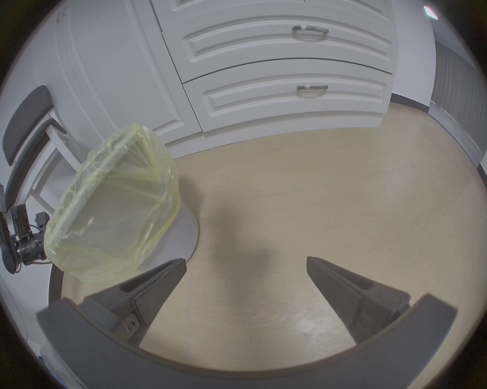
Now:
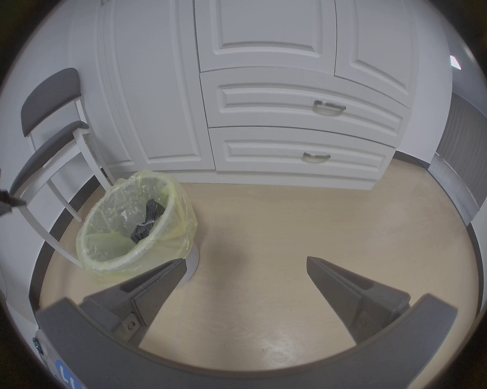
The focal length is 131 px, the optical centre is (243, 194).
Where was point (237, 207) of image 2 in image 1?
[235, 164]
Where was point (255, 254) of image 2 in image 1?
[267, 208]
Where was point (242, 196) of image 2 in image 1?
[238, 152]
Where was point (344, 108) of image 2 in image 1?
[327, 31]
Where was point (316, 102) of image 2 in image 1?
[294, 28]
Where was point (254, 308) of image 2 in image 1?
[282, 278]
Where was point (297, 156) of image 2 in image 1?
[290, 93]
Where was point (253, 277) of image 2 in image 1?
[271, 237]
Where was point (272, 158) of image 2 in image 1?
[263, 100]
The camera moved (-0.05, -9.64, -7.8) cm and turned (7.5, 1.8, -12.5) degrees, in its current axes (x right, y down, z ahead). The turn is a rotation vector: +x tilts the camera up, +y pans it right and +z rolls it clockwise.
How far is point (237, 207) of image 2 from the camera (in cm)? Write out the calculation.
Match in image 1: (235, 164)
Lens distortion: small
Corrected for the turn = (235, 164) rotated by (-7.5, -1.8, 12.5) degrees = (236, 180)
Shift in y = 180 - 207 = -27 px
Pixels from centre = 180 - 194 = -14 px
Depth = (focal length * move down - pixels from centre * move ahead) / shift = (131 * (-9.64) - (-14) * (-7.8)) / (-27) = (-1262.84 - 109.2) / (-27) = -1372.04 / (-27) = 50.8 cm
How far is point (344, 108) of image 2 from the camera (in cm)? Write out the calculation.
Match in image 1: (327, 31)
Lens distortion: too large to triangulate
Depth by eye ~ 30.1 cm
